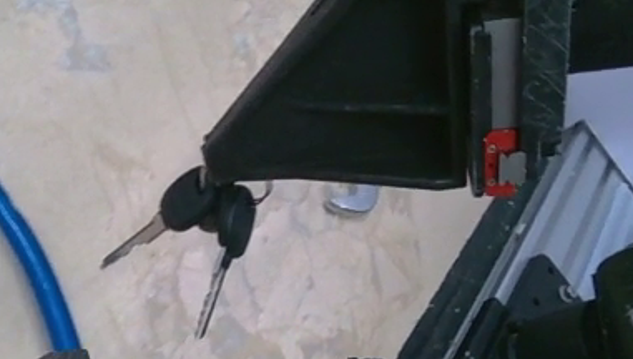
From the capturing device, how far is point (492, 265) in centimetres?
53.2

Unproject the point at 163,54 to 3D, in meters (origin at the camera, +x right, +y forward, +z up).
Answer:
(-0.089, 0.418, 0.072)

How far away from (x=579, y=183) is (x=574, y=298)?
138mm

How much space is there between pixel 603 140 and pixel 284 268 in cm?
42.6

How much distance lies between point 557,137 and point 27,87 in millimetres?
264

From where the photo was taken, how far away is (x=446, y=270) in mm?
497

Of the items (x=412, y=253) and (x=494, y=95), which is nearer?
(x=494, y=95)

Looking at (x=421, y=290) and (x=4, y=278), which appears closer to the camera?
(x=4, y=278)

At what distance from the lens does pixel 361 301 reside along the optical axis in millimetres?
432

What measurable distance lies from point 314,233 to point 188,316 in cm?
10.8

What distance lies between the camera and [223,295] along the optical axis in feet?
1.21

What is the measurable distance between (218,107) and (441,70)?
0.25 meters

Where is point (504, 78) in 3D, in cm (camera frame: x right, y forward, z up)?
(4.5, 18.3, 2.4)

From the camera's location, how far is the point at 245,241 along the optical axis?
0.24 meters

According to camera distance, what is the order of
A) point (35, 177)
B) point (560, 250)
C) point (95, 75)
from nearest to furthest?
point (35, 177) → point (95, 75) → point (560, 250)

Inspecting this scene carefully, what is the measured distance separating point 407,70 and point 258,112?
0.149 feet

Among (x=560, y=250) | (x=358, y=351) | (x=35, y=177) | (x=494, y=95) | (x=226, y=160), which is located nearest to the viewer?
(x=494, y=95)

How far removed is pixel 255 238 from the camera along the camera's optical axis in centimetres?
40.1

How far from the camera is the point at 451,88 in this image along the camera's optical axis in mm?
191

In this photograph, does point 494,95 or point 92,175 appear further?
point 92,175

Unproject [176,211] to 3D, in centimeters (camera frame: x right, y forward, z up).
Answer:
(-4.8, 24.3, -1.1)

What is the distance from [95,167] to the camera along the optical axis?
355 millimetres

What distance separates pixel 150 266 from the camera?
13.75 inches
